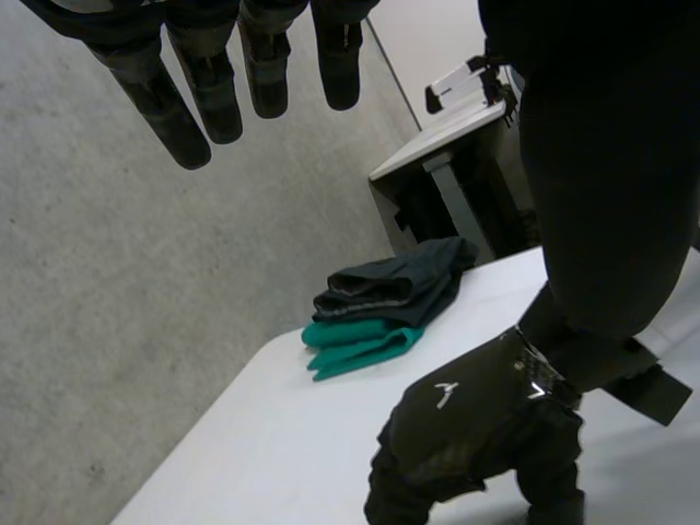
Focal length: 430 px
i need the depth for the surface at 645,103 -> 5.9 inches
Estimate depth: the surface at 637,261. -> 7.0 inches
Depth of the surface at 471,411 from the viewer? -> 8.9 inches
At what distance from the camera does the surface at 639,86 appear? -> 5.8 inches
At what distance from the camera does the surface at 570,150 appear? -> 6.6 inches
Find the depth of the surface at 646,152. -> 6.2 inches
How far does the camera sit from the surface at 573,178? -> 6.8 inches
